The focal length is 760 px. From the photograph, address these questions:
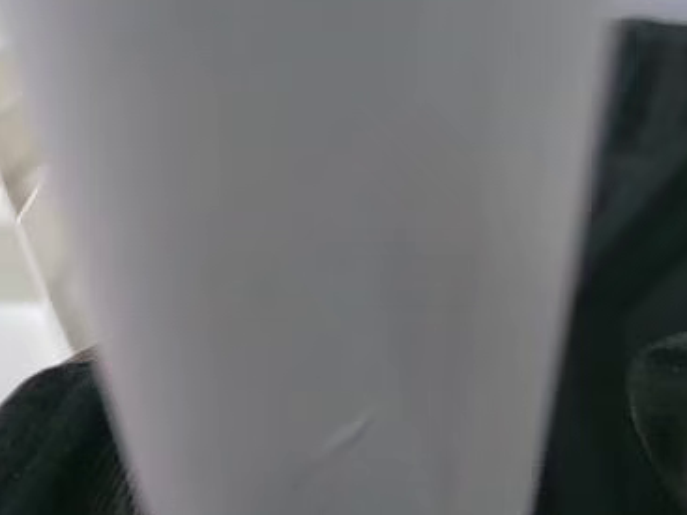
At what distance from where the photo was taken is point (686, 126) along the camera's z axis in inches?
13.07

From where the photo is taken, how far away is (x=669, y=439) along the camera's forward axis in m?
0.084

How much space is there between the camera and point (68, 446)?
0.068 metres

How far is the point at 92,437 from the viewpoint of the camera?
0.229 feet

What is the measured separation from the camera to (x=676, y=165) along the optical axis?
29.9 centimetres

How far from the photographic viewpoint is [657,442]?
0.087 meters

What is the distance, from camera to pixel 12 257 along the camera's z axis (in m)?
0.220

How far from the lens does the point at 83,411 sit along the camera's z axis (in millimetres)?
71
